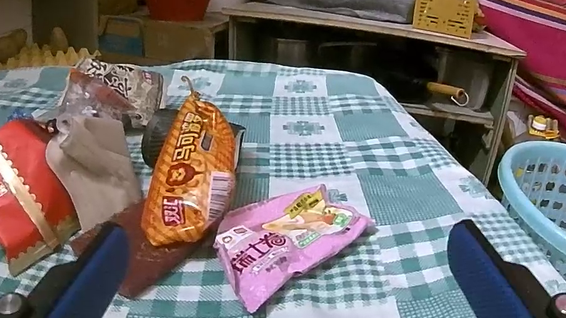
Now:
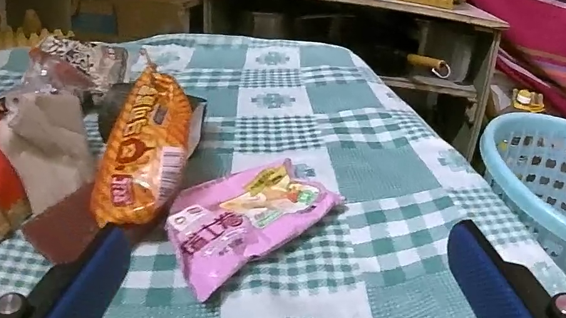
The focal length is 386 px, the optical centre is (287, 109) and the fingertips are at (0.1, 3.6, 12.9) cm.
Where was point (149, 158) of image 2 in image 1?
[199, 182]
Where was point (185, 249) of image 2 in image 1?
[234, 266]
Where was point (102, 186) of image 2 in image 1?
[153, 206]
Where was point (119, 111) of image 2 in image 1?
[165, 137]
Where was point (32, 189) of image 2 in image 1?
[81, 207]
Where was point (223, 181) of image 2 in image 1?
[265, 204]
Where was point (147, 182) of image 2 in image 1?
[197, 204]
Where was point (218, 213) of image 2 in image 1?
[263, 234]
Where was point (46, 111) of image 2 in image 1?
[95, 134]
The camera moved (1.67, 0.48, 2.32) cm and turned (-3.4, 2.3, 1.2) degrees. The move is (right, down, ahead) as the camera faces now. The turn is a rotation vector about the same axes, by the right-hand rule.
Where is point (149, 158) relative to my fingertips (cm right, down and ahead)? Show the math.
In image 1: (199, 182)
Lens distortion: too large to triangulate
Estimated depth ≈ 22.2 cm
Right of the camera ≈ -8.3 cm
Down from the camera ≈ 3.0 cm
From the fingertips = (right, down, depth) - fingertips = (-8.3, 3.0, 22.2) - (0.1, 3.6, 12.9) = (-8.4, -0.6, 9.3) cm
Is that point where the fingertips would close? no
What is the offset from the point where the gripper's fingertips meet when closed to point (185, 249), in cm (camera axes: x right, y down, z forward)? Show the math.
In image 1: (234, 266)
Lens distortion: too large to triangulate
Estimated depth ≈ 19.5 cm
Right of the camera ≈ -5.5 cm
Down from the camera ≈ 7.6 cm
From the fingertips = (right, down, depth) - fingertips = (-5.5, 7.6, 19.5) - (0.1, 3.6, 12.9) = (-5.6, 4.0, 6.6) cm
Is that point where the fingertips would close? no
